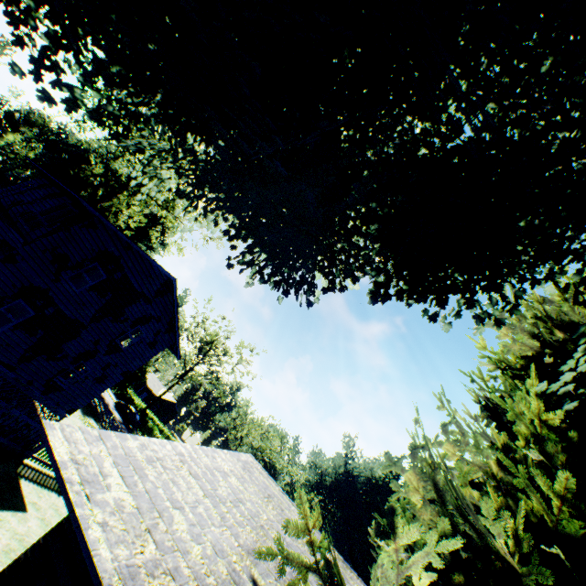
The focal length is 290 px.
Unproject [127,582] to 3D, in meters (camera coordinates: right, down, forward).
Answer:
(-1.70, 2.99, 3.02)

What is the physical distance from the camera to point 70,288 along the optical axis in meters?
15.0

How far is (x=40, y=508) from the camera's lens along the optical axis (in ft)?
38.3

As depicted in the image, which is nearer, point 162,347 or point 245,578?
point 245,578

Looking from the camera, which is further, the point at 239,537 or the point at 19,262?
the point at 19,262

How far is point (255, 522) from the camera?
597 cm

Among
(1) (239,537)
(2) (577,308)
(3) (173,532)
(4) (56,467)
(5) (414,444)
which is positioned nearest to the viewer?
(4) (56,467)

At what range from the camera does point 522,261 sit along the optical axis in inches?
278

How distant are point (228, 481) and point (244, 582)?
8.60 ft

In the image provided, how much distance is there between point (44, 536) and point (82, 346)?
14950 millimetres

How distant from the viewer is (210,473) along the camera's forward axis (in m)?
6.41

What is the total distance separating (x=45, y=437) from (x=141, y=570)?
2247 millimetres

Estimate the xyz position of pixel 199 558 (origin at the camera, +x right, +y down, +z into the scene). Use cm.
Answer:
(-129, 364, 403)

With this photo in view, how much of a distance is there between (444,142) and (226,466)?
9830 mm

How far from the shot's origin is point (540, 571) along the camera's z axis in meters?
3.74

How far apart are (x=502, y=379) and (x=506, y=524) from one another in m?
4.99

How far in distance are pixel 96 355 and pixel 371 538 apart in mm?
17276

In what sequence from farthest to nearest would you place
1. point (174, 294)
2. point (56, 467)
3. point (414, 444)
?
1. point (174, 294)
2. point (414, 444)
3. point (56, 467)

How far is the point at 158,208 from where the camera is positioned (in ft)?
128

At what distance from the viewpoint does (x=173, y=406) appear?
67.9 m

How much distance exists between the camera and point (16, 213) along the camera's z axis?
15727 mm

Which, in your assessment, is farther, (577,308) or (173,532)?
(577,308)

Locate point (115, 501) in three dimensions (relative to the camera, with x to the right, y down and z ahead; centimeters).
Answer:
(-232, 273, 384)
